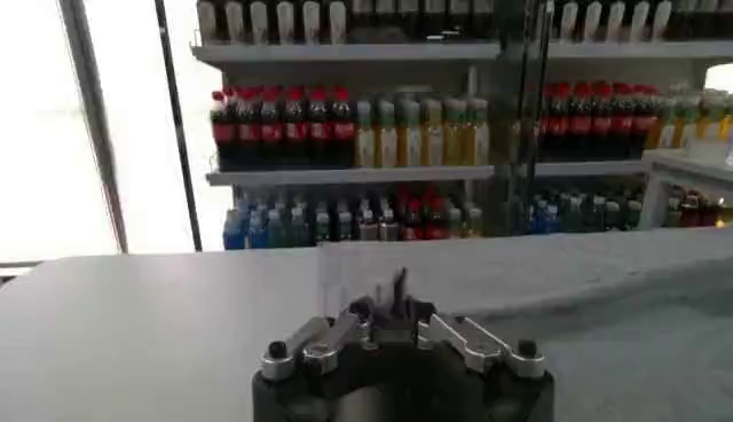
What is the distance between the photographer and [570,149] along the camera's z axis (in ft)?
4.01

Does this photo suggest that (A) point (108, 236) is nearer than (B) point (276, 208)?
No

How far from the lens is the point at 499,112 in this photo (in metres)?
1.14

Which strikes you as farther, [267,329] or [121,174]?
[121,174]

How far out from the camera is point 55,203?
1798mm

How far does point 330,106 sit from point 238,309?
91.6cm

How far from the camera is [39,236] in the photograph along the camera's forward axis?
1856mm

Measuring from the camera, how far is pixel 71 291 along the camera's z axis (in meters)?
0.35

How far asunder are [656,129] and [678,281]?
1.13 meters

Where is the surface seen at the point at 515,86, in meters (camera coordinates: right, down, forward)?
(0.418, -0.346, 1.042)

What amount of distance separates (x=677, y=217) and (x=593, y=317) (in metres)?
1.32

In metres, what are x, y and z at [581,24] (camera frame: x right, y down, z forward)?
(0.659, -0.569, 1.142)

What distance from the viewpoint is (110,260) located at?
40.5 cm

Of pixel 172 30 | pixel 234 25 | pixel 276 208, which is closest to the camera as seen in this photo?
pixel 234 25

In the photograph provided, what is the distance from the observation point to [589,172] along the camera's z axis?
1201 millimetres

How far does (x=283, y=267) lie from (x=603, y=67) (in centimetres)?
160.5

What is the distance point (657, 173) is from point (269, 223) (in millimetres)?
1126

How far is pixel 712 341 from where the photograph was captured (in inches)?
10.77

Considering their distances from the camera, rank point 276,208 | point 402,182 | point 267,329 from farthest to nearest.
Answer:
point 402,182, point 276,208, point 267,329

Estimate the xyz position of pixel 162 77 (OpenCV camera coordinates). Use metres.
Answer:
(-0.881, -0.582, 1.628)

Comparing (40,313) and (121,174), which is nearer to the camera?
(40,313)

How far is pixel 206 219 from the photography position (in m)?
1.83

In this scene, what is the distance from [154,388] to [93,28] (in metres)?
1.87
